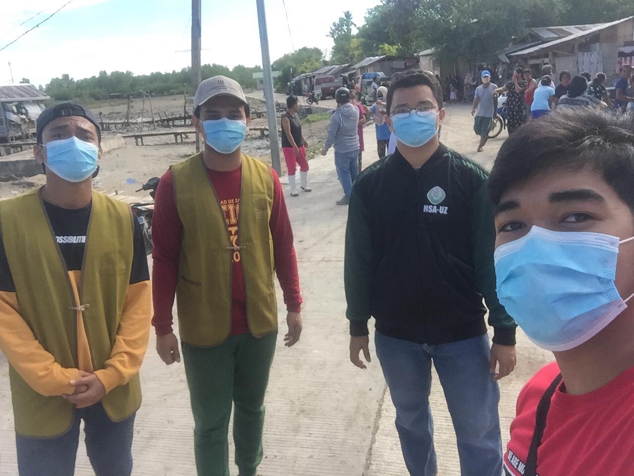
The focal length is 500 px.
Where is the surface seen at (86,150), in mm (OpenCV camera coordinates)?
(-976, -368, 2117)

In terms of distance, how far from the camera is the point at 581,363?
41.0 inches

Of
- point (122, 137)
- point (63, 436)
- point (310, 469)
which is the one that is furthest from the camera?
point (122, 137)

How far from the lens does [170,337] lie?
2309 millimetres

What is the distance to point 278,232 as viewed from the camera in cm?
241

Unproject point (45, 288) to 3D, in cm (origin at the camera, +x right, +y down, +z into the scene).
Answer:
(-101, 19, 186)

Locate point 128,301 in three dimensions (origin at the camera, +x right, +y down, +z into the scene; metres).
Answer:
(-0.80, 0.27, 2.12)

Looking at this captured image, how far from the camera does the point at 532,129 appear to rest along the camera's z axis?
111 cm

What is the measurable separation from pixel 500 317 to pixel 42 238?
1.81 meters

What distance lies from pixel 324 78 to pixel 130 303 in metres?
46.3

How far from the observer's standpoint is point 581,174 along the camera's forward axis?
101cm

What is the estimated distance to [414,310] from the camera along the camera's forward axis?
2.07 m

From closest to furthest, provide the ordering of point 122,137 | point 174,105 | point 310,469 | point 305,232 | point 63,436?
point 63,436 < point 310,469 < point 305,232 < point 122,137 < point 174,105

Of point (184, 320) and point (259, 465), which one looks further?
point (259, 465)

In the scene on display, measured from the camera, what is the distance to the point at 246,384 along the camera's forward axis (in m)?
2.34

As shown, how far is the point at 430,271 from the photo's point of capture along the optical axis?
2.03 meters

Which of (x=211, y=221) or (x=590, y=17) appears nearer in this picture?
(x=211, y=221)

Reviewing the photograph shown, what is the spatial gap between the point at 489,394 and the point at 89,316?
1645mm

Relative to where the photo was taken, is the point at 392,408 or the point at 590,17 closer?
the point at 392,408

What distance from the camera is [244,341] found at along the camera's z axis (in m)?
2.29

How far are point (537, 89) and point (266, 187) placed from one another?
8.80 m

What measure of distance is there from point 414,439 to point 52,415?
1.48 m

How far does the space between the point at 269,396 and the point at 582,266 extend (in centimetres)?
267
